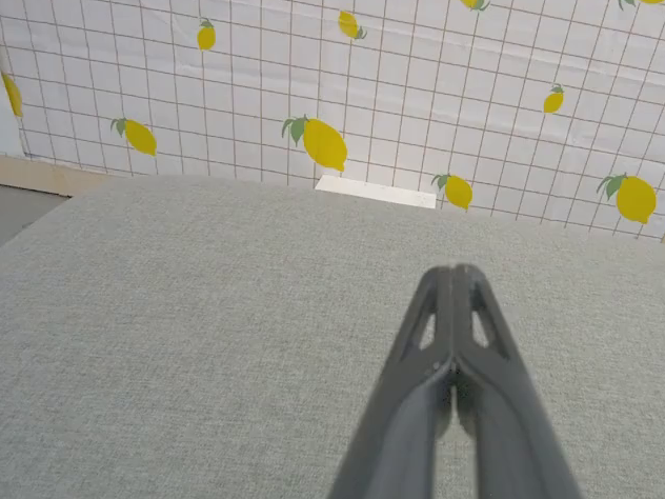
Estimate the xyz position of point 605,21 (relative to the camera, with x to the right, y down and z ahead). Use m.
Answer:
(0.435, -0.371, 0.765)

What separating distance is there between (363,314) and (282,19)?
2.318 ft

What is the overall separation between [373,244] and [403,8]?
587mm

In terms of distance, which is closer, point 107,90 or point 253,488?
point 253,488

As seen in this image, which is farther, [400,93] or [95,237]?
[400,93]

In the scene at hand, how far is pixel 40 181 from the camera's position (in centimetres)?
116.0

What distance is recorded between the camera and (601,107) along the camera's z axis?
2.731 feet

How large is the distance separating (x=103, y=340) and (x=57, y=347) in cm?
2.2

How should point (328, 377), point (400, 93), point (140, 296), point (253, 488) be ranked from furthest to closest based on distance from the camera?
point (400, 93), point (140, 296), point (328, 377), point (253, 488)

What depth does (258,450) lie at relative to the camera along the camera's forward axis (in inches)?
9.43

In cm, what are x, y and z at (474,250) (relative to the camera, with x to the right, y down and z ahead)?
(11.0, 0.0, 39.4)

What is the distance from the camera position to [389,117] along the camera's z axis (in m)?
0.93

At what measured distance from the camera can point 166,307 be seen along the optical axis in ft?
1.08

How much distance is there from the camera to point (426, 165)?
0.96m

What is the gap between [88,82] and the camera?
1.01m

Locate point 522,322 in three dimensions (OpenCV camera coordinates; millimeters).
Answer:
(119, 46, 312)

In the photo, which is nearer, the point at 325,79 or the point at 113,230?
the point at 113,230

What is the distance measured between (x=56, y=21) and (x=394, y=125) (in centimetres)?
59.9

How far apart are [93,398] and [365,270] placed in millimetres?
175

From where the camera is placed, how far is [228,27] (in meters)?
0.91

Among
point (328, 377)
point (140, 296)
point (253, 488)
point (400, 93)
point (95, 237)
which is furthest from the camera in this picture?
point (400, 93)

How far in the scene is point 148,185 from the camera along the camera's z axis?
0.48 meters

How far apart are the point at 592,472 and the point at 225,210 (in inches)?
13.03
